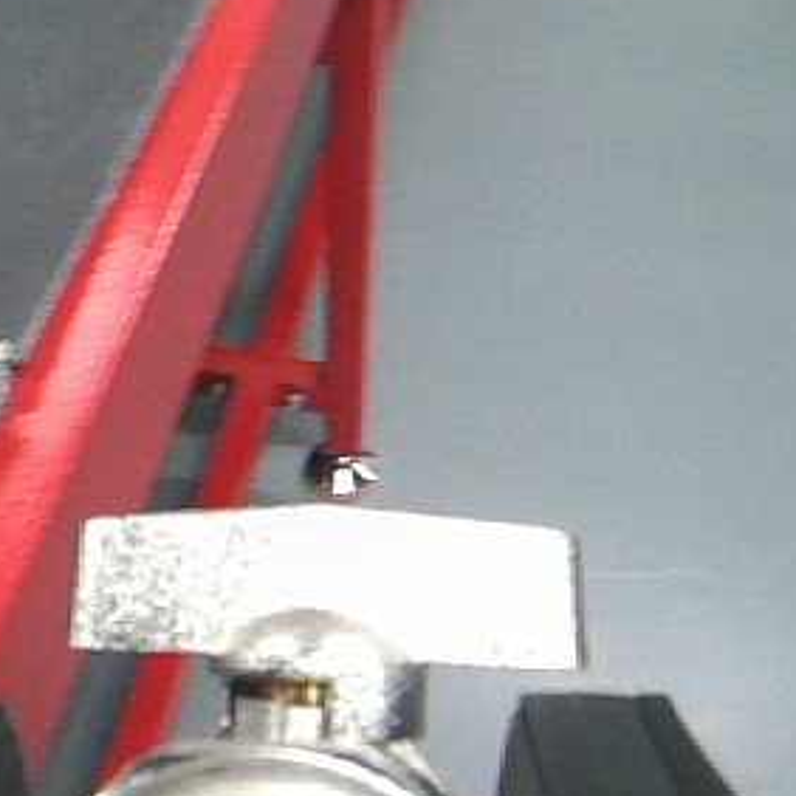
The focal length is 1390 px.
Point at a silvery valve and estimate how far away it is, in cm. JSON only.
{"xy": [317, 608], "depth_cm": 15.5}
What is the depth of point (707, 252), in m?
1.674
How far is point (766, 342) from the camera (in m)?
1.574
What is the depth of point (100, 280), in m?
0.571
